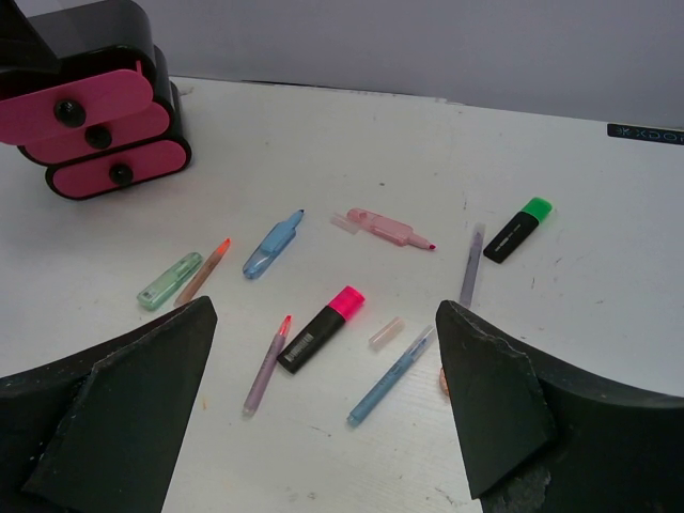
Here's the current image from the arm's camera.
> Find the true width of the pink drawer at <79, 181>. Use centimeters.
Roughly 4.5 cm.
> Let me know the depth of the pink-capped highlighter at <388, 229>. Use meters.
Looks like 0.492 m.
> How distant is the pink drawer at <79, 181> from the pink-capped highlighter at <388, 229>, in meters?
About 0.432 m, straight-line.
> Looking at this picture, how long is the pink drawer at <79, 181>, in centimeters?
close to 19.1 cm
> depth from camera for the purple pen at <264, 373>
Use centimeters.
The depth is 39.5 cm.
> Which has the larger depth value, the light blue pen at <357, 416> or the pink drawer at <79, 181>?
The pink drawer is farther.
